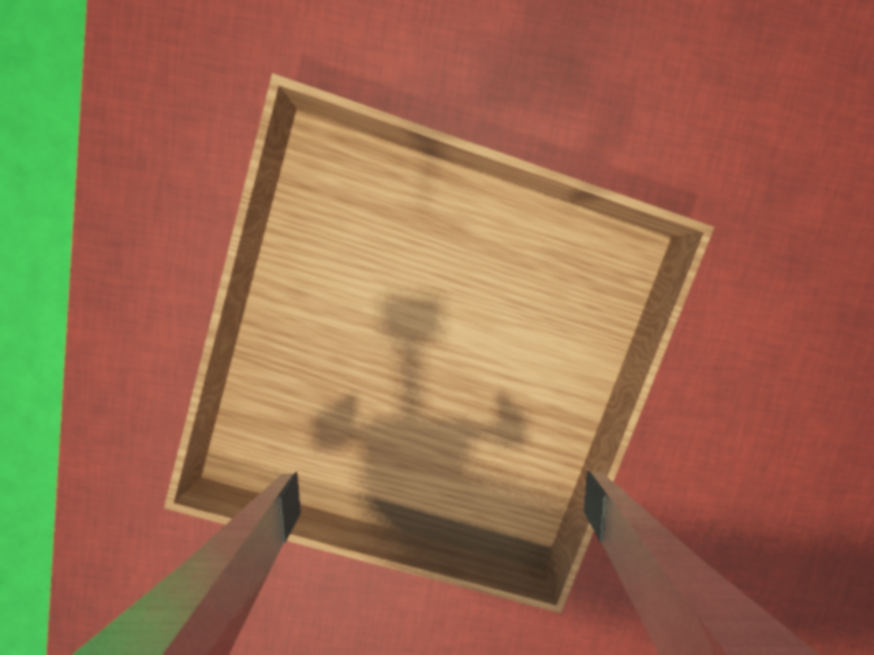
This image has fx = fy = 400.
Operator: Which is more near to the fingers, the tray at column 428, row 347 or the point at column 549, row 437?
Robot: The tray at column 428, row 347
Operator: What is the remaining forward travel for the fingers to reach the point at column 699, row 485 in centimeters?
Robot: 19.5 cm
Operator: what's the forward distance to the point at column 447, row 167 from the fingertips along the tool axis
[centimeters]
Robot: 19.9 cm
Operator: Before grasping the point at column 699, row 485, should you move the gripper right? Answer yes or no.
Robot: Yes
